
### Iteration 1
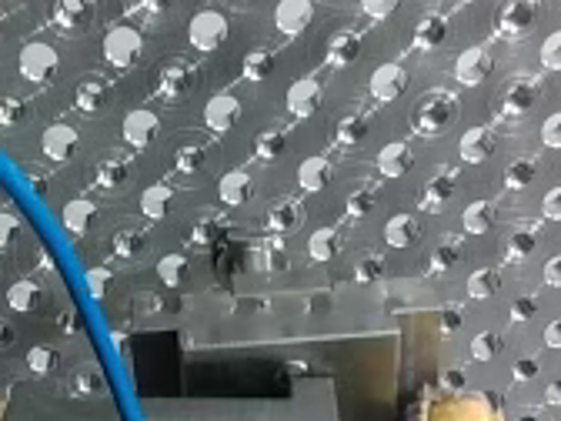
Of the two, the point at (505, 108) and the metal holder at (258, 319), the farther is the point at (505, 108).
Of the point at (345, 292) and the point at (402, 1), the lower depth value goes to the point at (345, 292).

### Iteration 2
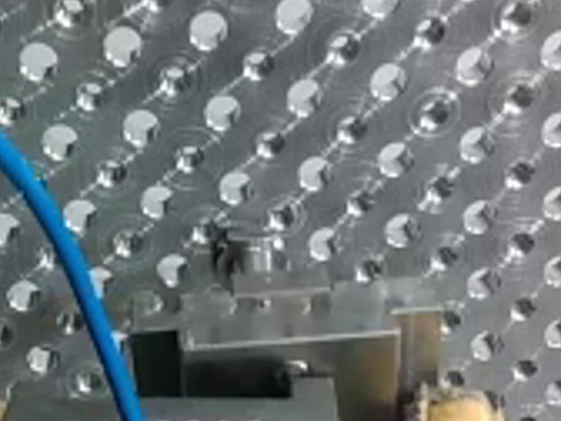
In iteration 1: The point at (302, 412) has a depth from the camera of 12 cm.
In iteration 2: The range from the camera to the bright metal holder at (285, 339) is 13 cm.

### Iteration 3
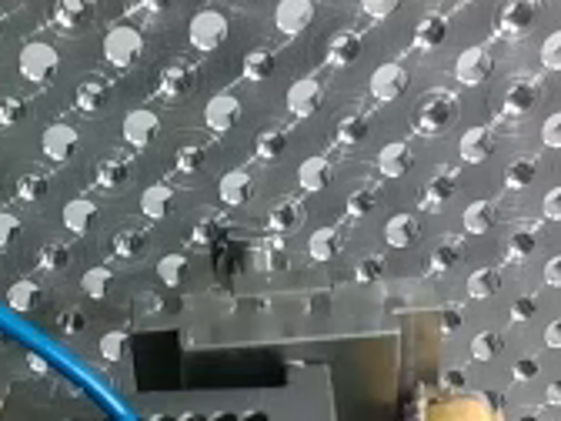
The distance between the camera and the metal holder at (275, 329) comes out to 13 cm.
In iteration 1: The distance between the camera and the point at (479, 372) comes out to 28 cm.

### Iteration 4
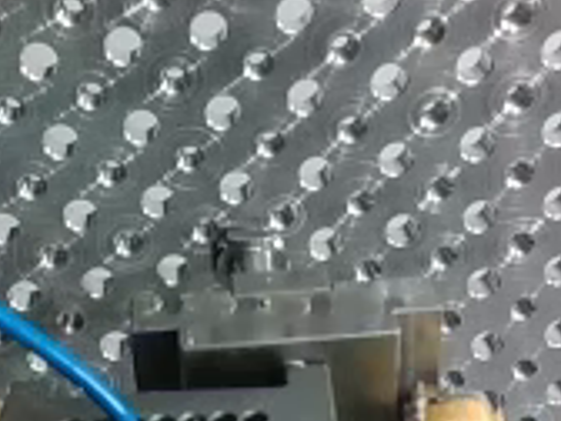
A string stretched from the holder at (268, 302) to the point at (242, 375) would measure 1 cm.
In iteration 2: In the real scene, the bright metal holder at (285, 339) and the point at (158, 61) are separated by 12 cm, point to point.
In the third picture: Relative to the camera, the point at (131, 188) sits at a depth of 25 cm.
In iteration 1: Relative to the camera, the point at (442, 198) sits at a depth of 26 cm.
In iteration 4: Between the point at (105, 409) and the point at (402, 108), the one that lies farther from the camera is the point at (402, 108).
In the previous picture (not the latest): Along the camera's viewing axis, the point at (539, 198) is 26 cm out.
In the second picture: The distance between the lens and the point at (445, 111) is 25 cm.
